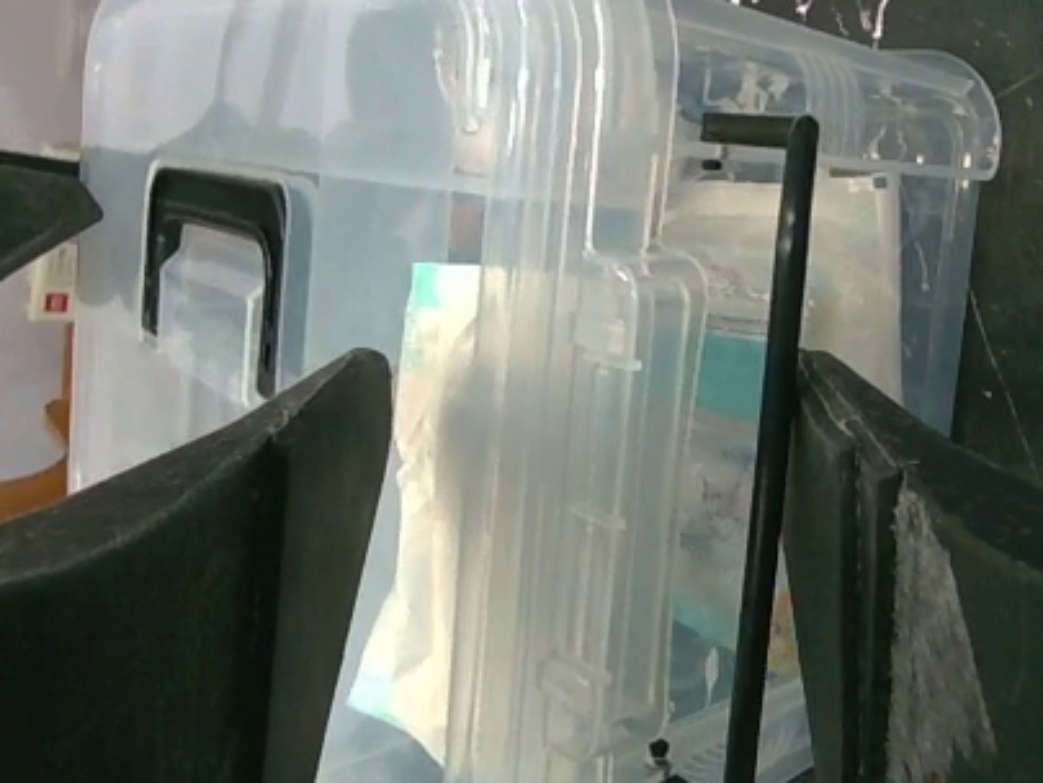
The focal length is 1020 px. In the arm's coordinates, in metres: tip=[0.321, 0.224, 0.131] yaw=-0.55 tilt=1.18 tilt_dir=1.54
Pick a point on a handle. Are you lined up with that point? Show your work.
Handle: at (248, 207)
Spot straight below the gripper: (580, 368)
Offset right in the image ≈ -0.076 m
Offset up in the image ≈ 0.028 m
Image right, in the arm's axes = (cos(yaw), sin(yaw)) = (cos(-0.55), sin(-0.55)) = (0.853, -0.523)
Image up, in the arm's axes = (-sin(yaw), cos(yaw)) = (0.523, 0.853)
Move = offset right × image right + offset up × image up = -0.076 × (0.853, -0.523) + 0.028 × (0.523, 0.853) = (-0.050, 0.064) m
New position = tip + move = (0.321, 0.224) + (-0.050, 0.064) = (0.271, 0.288) m
Distance to move = √((-0.050)² + 0.064²) = 0.081 m
Lined up (within 0.02 m)? 0.081 ≥ 0.02, so no
